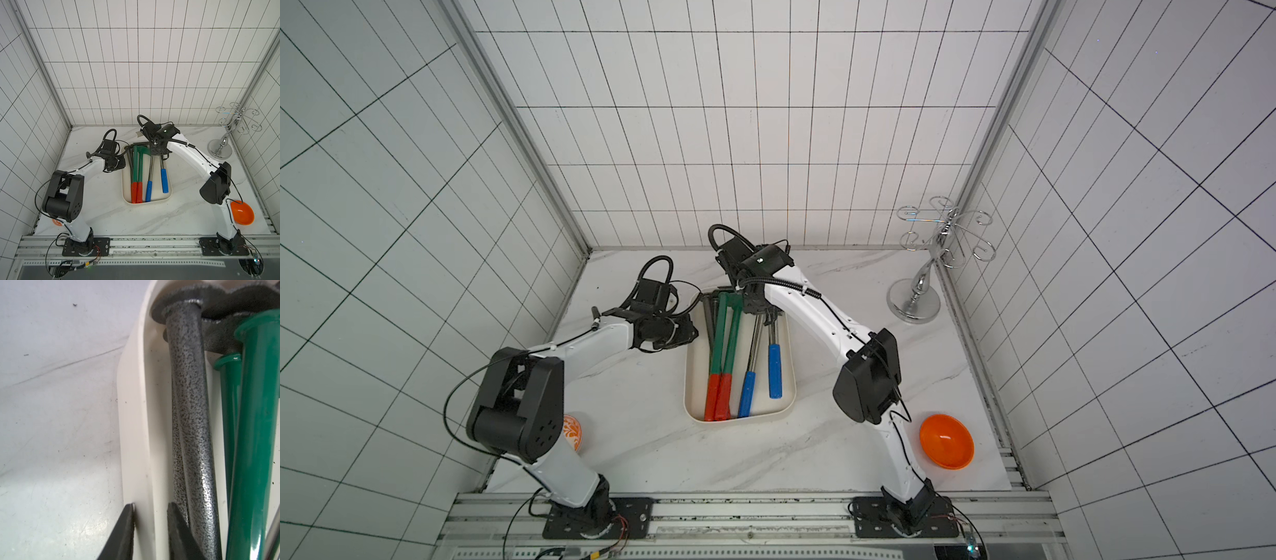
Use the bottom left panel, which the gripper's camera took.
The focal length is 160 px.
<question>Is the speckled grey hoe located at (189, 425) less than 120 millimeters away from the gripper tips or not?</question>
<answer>yes</answer>
